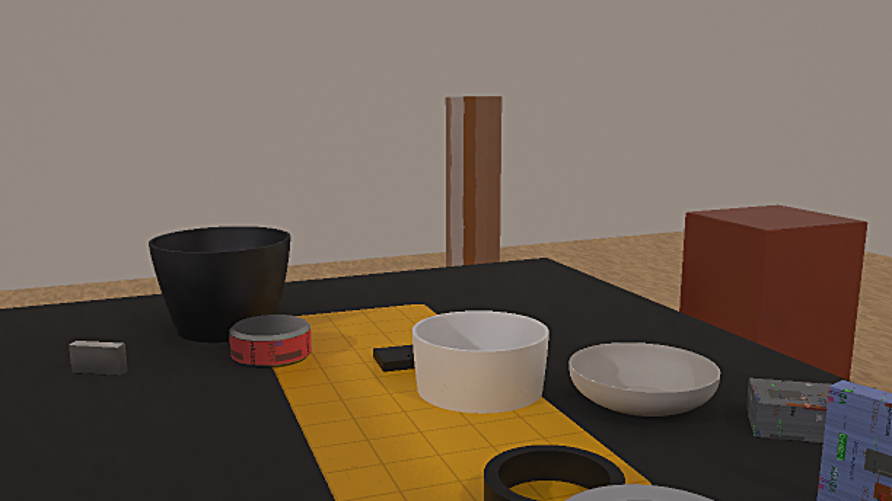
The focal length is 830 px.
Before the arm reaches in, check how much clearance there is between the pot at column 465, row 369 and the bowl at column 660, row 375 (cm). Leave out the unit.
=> 2.1
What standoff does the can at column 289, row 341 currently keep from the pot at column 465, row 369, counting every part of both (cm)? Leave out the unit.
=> 13.3
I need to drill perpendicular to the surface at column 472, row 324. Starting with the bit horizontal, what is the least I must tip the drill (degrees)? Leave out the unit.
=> 3
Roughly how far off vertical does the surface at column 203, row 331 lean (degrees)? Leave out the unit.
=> 16
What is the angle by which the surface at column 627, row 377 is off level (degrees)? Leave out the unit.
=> 27
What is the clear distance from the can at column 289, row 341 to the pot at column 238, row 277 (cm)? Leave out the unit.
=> 1.8
